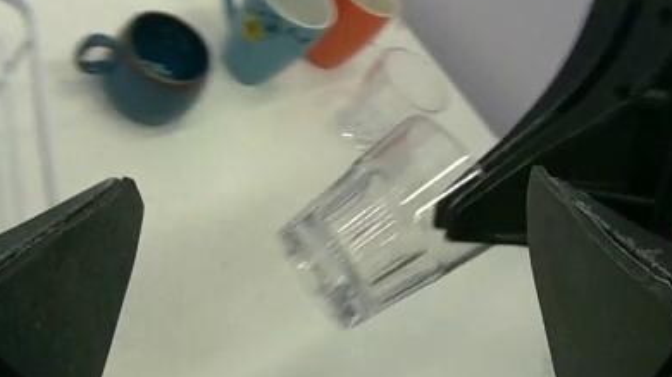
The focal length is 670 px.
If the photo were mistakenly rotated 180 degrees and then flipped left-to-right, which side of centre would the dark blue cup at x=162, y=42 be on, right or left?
Left
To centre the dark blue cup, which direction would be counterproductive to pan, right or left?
Right
